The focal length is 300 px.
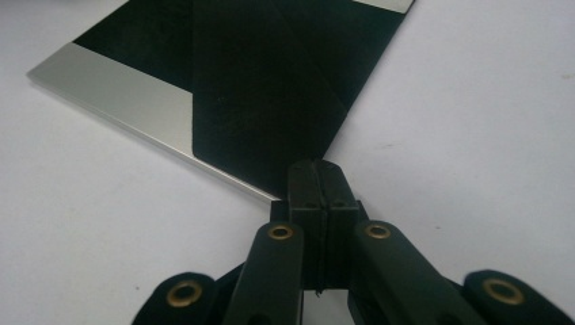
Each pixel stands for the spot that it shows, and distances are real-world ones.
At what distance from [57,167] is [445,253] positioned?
161 mm

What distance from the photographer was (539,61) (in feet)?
0.484

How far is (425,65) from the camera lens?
14.9cm

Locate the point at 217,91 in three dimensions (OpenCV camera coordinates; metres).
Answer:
(-0.034, -0.035, 0.145)

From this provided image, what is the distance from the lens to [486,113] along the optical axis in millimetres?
133

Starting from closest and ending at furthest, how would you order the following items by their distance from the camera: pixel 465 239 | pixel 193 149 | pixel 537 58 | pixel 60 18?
pixel 465 239 → pixel 193 149 → pixel 537 58 → pixel 60 18

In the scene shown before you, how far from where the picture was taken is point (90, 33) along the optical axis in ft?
0.572

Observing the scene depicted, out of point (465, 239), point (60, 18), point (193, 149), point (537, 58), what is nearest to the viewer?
point (465, 239)

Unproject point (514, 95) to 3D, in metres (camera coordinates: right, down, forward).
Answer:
(0.107, -0.031, 0.137)

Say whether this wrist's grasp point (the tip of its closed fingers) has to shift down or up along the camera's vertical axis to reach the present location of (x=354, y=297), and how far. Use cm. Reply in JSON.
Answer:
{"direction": "down", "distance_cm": 2.7}

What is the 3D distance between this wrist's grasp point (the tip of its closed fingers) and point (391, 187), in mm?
33

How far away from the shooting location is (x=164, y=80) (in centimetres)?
15.2

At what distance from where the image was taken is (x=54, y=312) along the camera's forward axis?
3.88 inches

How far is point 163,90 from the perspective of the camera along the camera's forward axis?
0.488ft

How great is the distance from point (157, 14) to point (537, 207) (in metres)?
0.216

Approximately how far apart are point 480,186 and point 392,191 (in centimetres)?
3.5

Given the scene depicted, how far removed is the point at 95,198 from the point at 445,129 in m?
0.151

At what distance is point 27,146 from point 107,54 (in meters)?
0.064

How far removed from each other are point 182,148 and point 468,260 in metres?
0.119

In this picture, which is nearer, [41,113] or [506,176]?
[506,176]

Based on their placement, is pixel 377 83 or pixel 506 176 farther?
pixel 377 83

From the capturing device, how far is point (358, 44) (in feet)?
0.522

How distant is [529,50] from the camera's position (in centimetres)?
15.2

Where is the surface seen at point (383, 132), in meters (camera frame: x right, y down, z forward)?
(0.042, -0.013, 0.130)

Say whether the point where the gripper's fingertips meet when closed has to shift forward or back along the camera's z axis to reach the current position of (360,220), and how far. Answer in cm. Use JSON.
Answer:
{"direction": "back", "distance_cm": 3.7}

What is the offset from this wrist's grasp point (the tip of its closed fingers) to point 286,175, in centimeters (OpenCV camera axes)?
(-0.9, -0.2, -0.9)

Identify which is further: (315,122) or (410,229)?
(315,122)
